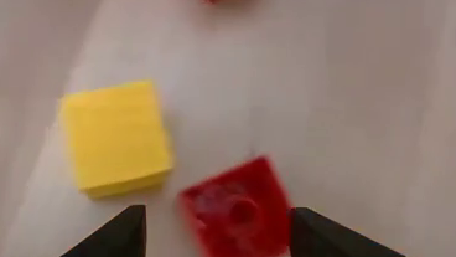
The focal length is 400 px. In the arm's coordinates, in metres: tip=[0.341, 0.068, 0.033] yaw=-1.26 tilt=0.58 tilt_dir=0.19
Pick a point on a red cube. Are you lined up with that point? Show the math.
Red cube: pixel (238, 217)
Spot straight below the gripper: (199, 228)
Offset right in the picture: about 0.014 m
Offset up in the picture: about 0.003 m
Picture right, in the arm's axes = (cos(yaw), sin(yaw)) = (cos(-1.26), sin(-1.26)) = (0.306, -0.952)
Picture up, in the arm's axes = (-sin(yaw), cos(yaw)) = (0.952, 0.306)
Move = offset right * picture right + offset up * picture up = 0.014 * (0.306, -0.952) + 0.003 * (0.952, 0.306) = (0.007, -0.012) m
Goal = tip + move = (0.341, 0.068) + (0.007, -0.012) = (0.348, 0.056) m
Length of the move = sqrt(0.007^2 + (-0.012)^2) = 0.014 m
Lined up (within 0.02 m)? 0.014 < 0.02, so yes
